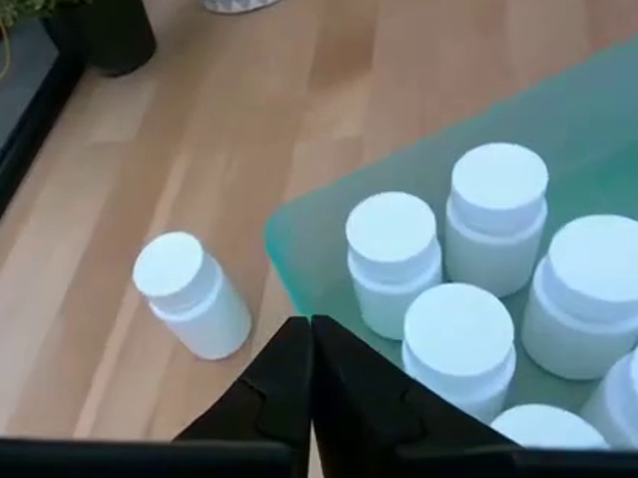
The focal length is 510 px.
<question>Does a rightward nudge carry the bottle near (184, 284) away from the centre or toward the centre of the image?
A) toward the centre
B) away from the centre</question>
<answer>A</answer>
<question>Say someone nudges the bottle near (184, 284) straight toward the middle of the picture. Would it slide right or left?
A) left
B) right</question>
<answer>B</answer>
